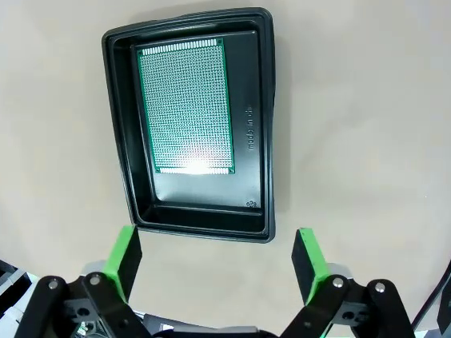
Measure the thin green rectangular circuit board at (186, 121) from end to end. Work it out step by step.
True size ≈ 12.2 cm
Endpoints: (179, 42), (192, 173)
Apparent size = √((192 - 179)² + (173 - 42)²) = 132 px
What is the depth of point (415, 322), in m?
0.263
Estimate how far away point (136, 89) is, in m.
0.254
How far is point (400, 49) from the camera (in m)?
0.188
